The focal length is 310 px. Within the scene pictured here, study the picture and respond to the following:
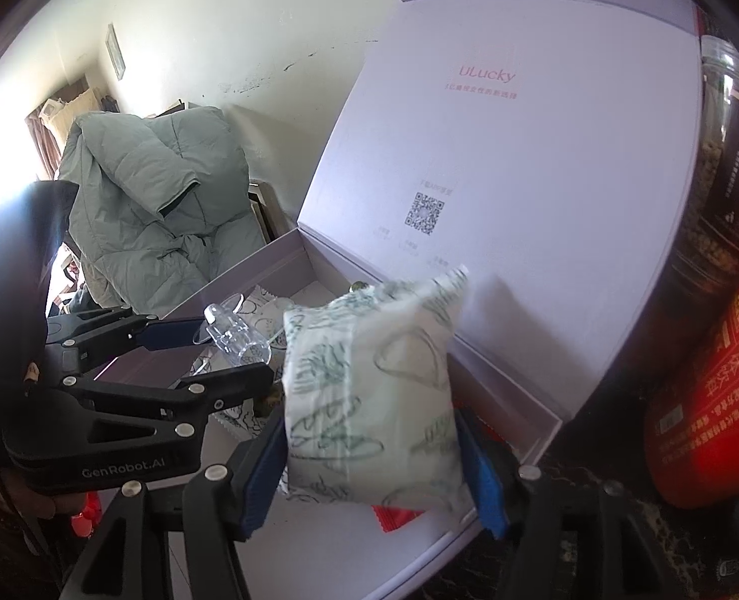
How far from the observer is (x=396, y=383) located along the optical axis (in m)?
0.086

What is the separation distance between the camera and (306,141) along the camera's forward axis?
20.23 inches

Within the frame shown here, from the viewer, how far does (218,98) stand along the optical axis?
23.42 inches

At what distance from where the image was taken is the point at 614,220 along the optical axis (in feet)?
0.294

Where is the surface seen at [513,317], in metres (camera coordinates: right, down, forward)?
(0.061, 0.006, 0.121)

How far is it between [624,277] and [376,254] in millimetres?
129

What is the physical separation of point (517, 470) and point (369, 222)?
0.150 meters

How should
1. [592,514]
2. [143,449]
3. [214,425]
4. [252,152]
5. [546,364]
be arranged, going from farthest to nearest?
[252,152] → [214,425] → [546,364] → [143,449] → [592,514]

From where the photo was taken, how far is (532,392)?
4.49 inches

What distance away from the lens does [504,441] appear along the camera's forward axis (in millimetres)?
145

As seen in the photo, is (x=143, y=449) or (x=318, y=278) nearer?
(x=143, y=449)

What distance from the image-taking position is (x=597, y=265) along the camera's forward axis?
0.096m

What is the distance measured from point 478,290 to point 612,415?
135 mm

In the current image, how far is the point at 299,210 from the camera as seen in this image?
2.308 feet

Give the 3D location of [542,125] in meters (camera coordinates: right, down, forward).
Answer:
(0.077, -0.082, 0.107)

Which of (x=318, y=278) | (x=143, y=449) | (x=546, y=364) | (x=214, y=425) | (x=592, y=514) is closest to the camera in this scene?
(x=592, y=514)

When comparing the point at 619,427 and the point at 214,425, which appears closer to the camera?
the point at 619,427

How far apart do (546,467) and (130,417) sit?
0.671 feet

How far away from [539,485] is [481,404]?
0.290 ft

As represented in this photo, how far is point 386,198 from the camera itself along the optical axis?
171 mm

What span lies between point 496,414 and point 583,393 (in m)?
0.054

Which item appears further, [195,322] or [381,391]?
[195,322]

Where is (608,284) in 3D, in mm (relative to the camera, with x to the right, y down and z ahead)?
(91, -8, 92)
